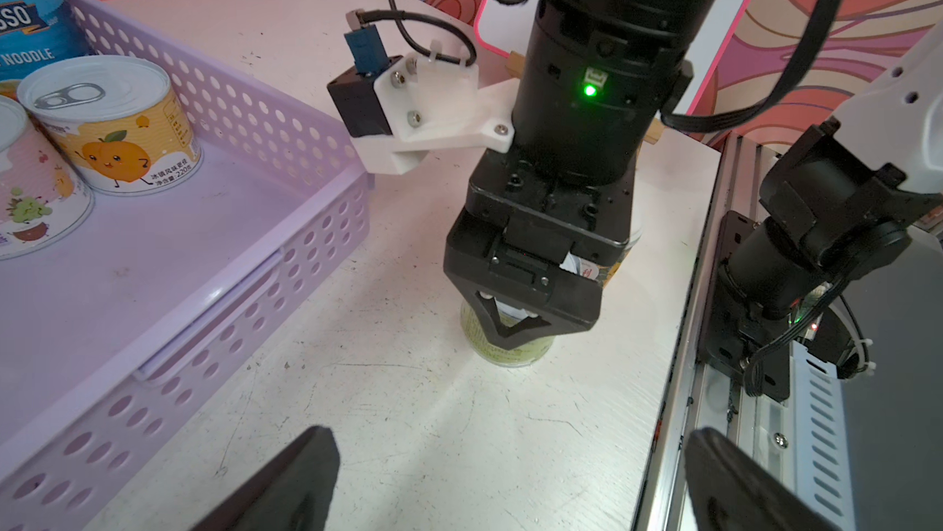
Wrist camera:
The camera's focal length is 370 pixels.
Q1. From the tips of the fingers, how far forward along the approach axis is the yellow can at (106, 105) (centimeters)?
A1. 19.1 centimetres

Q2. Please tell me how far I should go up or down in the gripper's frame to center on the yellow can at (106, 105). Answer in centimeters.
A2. up 5.1 centimetres

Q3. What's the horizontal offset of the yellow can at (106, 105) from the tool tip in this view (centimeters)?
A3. left 26.5 centimetres

